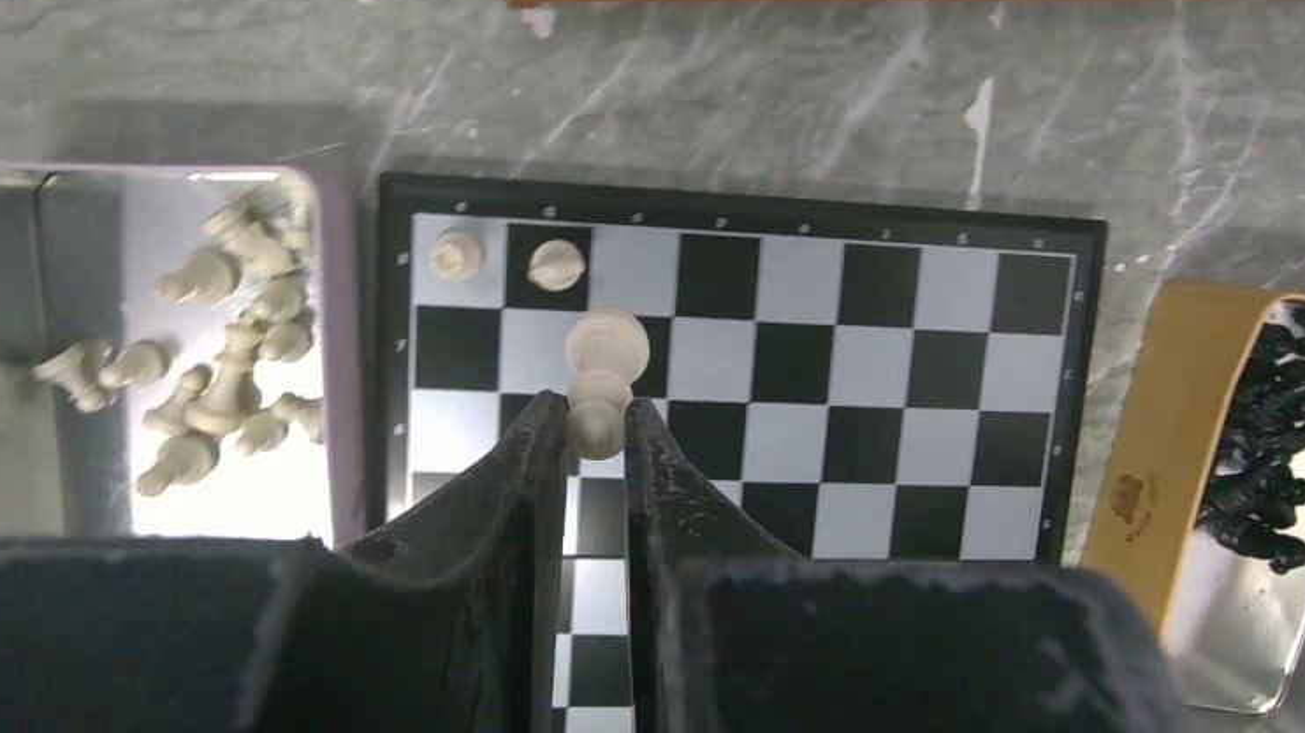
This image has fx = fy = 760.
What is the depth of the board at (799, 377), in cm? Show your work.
Actual size ≈ 27.7 cm
Endpoints: (381, 349), (1081, 397)
Size in pixels = √((1081 - 381)² + (397 - 349)²) = 702 px
Distance = focal length × actual size / size in pixels = 760 × 27.7 / 702 = 30.0 cm
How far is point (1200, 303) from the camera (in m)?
0.298
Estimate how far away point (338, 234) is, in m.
0.255
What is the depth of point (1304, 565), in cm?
31.0
